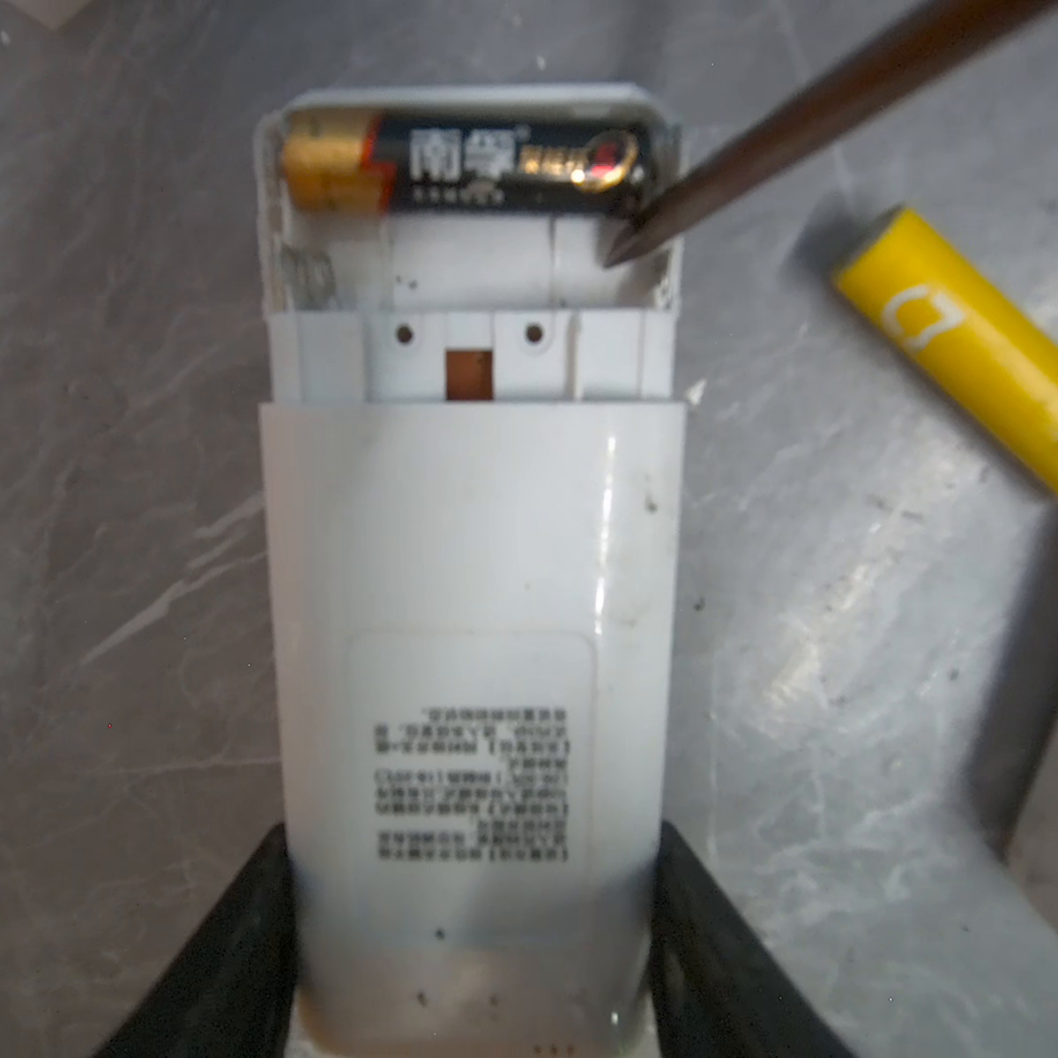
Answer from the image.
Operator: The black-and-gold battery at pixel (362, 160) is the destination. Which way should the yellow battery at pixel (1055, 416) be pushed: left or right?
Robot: left
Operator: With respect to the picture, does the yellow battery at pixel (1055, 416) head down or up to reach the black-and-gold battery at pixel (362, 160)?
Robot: up
